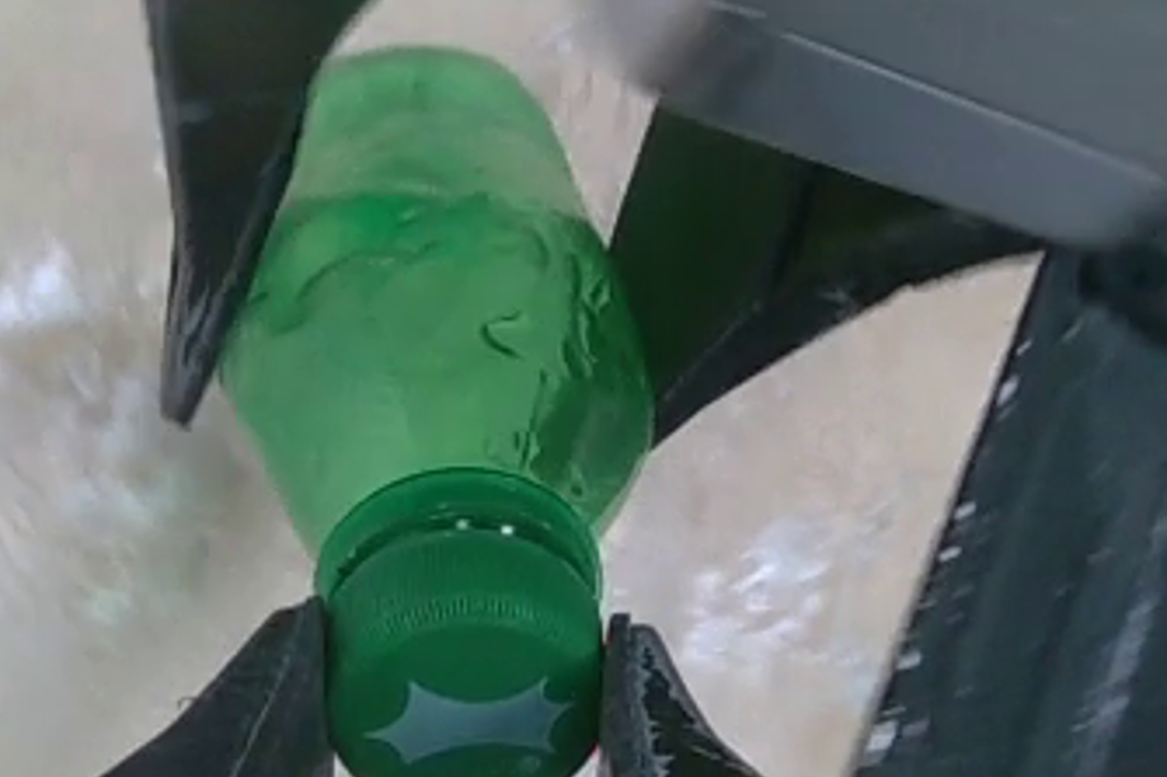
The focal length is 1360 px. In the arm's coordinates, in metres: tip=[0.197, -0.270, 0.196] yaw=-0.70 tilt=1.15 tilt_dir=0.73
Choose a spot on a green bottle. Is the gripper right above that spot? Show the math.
Green bottle: at (433, 371)
Spot straight below the gripper: (462, 639)
Error right in the image ≈ -0.001 m
Error up in the image ≈ 0.034 m
Image right, in the arm's axes = (cos(yaw), sin(yaw)) = (cos(-0.70), sin(-0.70)) = (0.765, -0.644)
Image up, in the arm's axes = (-sin(yaw), cos(yaw)) = (0.644, 0.765)
Move = error right × image right + error up × image up = -0.001 × (0.765, -0.644) + 0.034 × (0.644, 0.765) = (0.021, 0.027) m
New position = tip + move = (0.197, -0.270) + (0.021, 0.027) = (0.218, -0.243) m
Length of the move = √(0.021² + 0.027²) = 0.034 m
Lined up (within 0.02 m)? 0.034 ≥ 0.02, so no
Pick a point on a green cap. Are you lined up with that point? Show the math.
Green cap: at (465, 614)
Spot straight below the gripper: (462, 639)
Error right in the image ≈ -0.004 m
Error up in the image ≈ 0.000 m
Image right, in the arm's axes = (cos(yaw), sin(yaw)) = (cos(-0.70), sin(-0.70)) = (0.765, -0.644)
Image up, in the arm's axes = (-sin(yaw), cos(yaw)) = (0.644, 0.765)
Move = error right × image right + error up × image up = -0.004 × (0.765, -0.644) + 0.000 × (0.644, 0.765) = (-0.003, 0.003) m
New position = tip + move = (0.197, -0.270) + (-0.003, 0.003) = (0.194, -0.267) m
Length of the move = √((-0.003)² + 0.003²) = 0.004 m
Lined up (within 0.02 m)? 0.004 < 0.02, so yes
